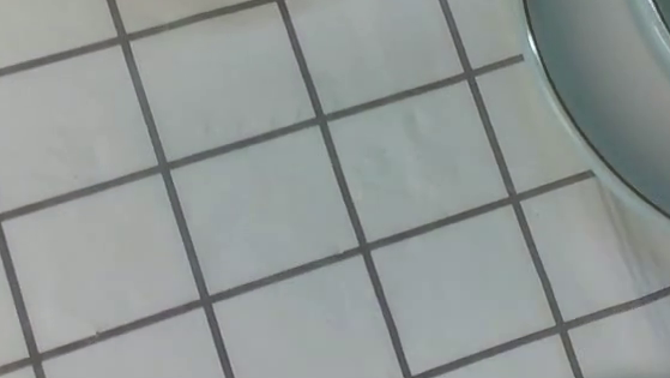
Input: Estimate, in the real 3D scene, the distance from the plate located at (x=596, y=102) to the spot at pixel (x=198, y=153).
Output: Approximately 115 millimetres
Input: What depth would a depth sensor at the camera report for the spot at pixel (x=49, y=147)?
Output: Approximately 301 millimetres
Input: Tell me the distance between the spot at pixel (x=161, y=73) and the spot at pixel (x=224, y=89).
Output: Approximately 18 millimetres
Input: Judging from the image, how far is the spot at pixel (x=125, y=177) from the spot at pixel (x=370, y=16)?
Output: Approximately 86 millimetres
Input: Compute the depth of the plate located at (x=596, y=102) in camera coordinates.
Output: Approximately 310 millimetres
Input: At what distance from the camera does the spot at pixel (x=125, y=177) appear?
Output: Approximately 303 millimetres
